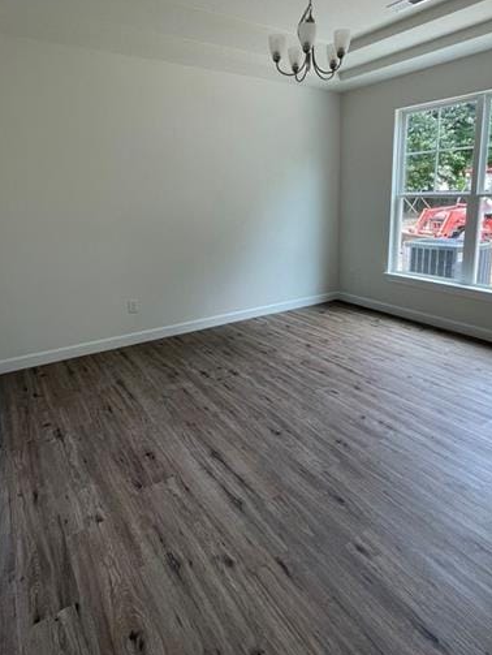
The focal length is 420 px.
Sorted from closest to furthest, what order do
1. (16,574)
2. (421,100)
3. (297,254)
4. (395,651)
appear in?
(395,651) < (16,574) < (421,100) < (297,254)

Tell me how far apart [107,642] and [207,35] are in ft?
12.2

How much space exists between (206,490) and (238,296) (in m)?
2.75

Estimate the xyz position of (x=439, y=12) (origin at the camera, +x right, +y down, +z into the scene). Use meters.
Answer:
(1.41, -2.30, 2.74)

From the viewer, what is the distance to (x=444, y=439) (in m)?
2.44

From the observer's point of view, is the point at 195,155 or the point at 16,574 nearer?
the point at 16,574

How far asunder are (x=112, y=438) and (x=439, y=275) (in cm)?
347

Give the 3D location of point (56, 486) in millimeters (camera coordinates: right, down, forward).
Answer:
(-938, 773, 2235)

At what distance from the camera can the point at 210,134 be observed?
3983 mm

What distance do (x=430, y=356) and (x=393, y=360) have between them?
0.35m

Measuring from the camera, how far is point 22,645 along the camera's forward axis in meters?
1.50

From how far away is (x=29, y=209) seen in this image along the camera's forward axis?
337 centimetres

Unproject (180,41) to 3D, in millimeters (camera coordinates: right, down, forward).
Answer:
(-527, -2320, 3156)

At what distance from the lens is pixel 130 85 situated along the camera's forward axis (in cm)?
349

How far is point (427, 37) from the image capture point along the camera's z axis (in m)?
3.14

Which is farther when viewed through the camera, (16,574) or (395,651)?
(16,574)

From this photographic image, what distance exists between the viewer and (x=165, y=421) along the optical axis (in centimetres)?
277

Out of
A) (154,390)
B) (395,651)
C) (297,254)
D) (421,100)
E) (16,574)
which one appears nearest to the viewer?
(395,651)

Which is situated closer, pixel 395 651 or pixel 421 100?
pixel 395 651

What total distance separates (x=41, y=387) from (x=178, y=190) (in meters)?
2.10

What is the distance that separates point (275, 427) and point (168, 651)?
1322mm

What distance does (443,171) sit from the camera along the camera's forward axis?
155 inches

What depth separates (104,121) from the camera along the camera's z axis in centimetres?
347
